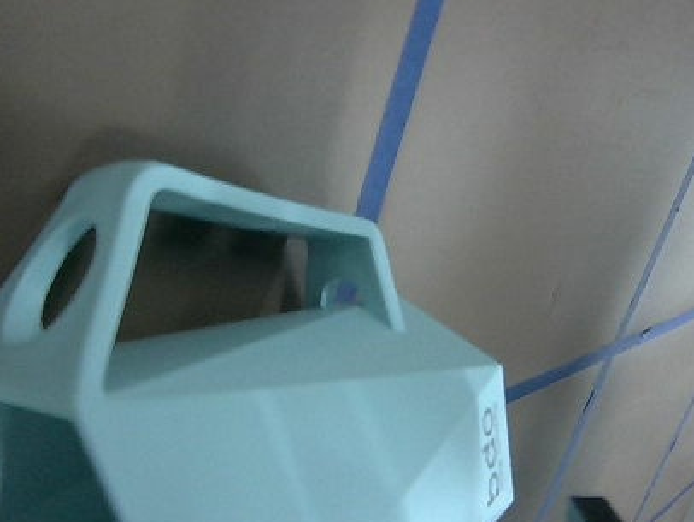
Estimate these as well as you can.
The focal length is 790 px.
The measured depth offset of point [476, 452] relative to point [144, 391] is five centimetres.
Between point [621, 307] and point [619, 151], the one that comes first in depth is point [619, 151].
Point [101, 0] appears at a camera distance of thirteen centimetres.
